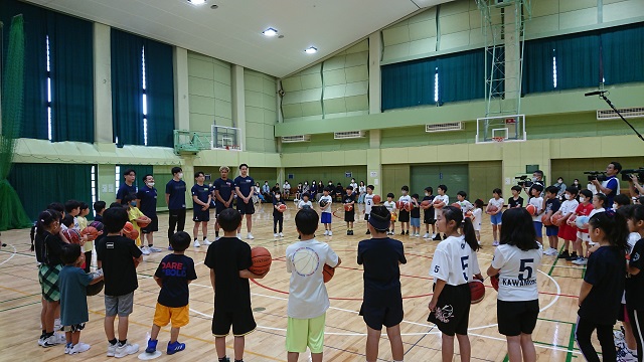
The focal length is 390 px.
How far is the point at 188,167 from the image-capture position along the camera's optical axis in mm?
20703

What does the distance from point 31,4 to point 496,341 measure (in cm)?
1882

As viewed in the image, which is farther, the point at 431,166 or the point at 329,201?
the point at 431,166

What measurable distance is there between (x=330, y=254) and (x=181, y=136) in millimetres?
19191

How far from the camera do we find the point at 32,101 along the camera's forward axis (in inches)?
589

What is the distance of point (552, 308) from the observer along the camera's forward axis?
4.87 m

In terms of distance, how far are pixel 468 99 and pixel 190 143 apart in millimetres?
14739

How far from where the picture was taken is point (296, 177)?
89.1ft

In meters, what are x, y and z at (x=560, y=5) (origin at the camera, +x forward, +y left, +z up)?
(17.92, -11.03, 8.10)

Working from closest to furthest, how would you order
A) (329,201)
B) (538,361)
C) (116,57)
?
(538,361), (329,201), (116,57)

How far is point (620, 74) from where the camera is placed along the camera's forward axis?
1689 centimetres

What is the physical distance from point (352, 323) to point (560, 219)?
5134 millimetres

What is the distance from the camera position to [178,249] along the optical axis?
3.62 m

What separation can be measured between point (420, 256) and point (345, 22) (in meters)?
15.3

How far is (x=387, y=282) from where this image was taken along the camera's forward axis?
118 inches

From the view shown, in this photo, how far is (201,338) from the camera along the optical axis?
4.10 m

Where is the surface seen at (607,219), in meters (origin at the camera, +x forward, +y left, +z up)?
(2.76, -2.03, -0.28)

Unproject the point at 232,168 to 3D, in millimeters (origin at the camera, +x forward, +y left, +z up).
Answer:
(23562, 5404, 763)

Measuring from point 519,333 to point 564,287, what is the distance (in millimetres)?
3653

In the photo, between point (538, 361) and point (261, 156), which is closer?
point (538, 361)

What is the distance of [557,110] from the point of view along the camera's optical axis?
1759cm

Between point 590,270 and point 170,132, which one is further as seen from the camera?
point 170,132

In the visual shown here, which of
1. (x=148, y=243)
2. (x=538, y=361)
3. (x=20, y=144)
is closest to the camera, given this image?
(x=538, y=361)
